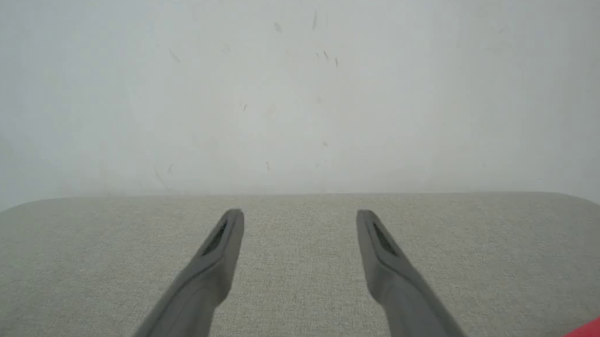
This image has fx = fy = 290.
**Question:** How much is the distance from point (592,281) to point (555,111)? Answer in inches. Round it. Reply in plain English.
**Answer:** A straight line from point (592,281) to point (555,111) would be 14 inches long.

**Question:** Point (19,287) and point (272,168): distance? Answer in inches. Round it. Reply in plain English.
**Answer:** The direct distance between point (19,287) and point (272,168) works out to 17 inches.

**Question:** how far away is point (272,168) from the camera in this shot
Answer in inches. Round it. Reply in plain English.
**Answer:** Point (272,168) appears at a camera distance of 25 inches.

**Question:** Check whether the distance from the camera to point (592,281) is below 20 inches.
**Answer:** yes

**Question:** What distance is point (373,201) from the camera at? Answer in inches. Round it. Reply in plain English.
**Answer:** The distance from the camera to point (373,201) is 18 inches.

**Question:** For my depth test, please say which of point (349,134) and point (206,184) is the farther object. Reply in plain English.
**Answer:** Depth comparison of point (349,134) and point (206,184): the farther is point (206,184).

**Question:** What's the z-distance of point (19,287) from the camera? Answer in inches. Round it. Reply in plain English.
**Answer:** Point (19,287) has a depth from the camera of 12 inches.

